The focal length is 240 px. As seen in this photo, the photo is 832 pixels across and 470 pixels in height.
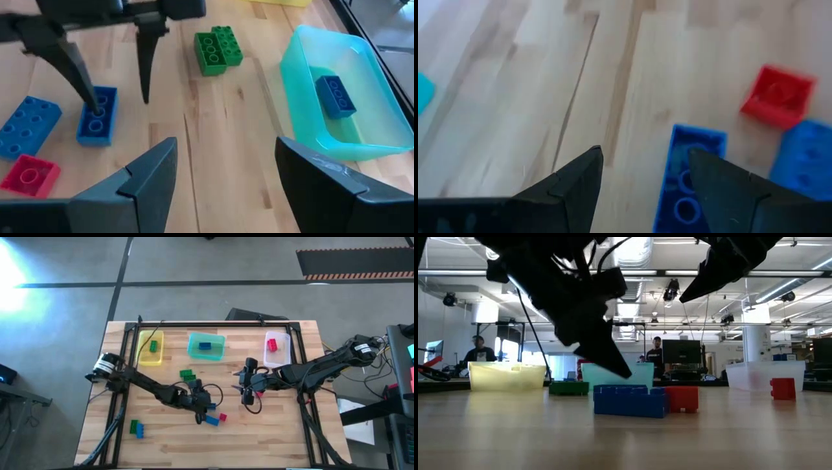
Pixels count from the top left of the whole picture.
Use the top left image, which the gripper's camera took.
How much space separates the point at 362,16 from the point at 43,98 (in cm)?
278.1

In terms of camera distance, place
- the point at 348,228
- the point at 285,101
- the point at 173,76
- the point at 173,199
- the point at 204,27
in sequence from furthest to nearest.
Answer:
the point at 204,27 → the point at 285,101 → the point at 173,76 → the point at 173,199 → the point at 348,228

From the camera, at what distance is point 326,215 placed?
0.234 feet

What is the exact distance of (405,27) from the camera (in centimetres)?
233.6

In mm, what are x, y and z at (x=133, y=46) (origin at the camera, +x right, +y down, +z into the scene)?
(-103, -99, 335)

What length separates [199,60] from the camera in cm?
34.0

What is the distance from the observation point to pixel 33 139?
8.96 inches

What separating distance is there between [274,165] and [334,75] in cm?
17.9

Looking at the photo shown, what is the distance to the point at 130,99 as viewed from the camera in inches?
11.56

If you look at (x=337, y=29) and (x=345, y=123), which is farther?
(x=337, y=29)

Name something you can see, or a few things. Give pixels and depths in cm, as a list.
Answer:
- small red block [29, 176]: 21.5 cm
- wider blue block [22, 128]: 22.9 cm
- narrow blue block [98, 118]: 25.3 cm

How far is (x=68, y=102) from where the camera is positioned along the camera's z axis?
274mm

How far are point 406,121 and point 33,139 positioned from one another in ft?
1.358

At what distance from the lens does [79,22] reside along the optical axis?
7.71 inches

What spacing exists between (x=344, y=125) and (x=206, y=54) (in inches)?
8.95

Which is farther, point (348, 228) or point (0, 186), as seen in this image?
point (0, 186)

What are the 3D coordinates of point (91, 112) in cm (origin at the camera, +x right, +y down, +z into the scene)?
(-12.1, -0.4, 25.4)

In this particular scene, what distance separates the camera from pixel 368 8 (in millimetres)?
2359
